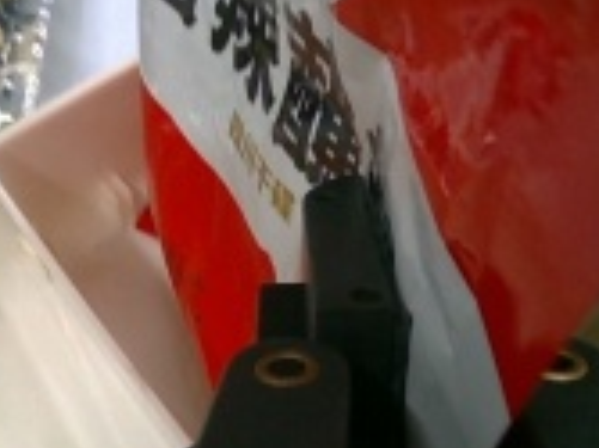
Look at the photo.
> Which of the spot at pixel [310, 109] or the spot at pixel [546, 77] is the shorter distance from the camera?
the spot at pixel [546, 77]
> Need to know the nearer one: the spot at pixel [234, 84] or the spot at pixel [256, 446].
the spot at pixel [256, 446]
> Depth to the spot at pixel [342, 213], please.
approx. 9.1 cm
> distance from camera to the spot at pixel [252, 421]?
approx. 6.6 cm
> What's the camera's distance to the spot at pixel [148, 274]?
approx. 21.5 cm
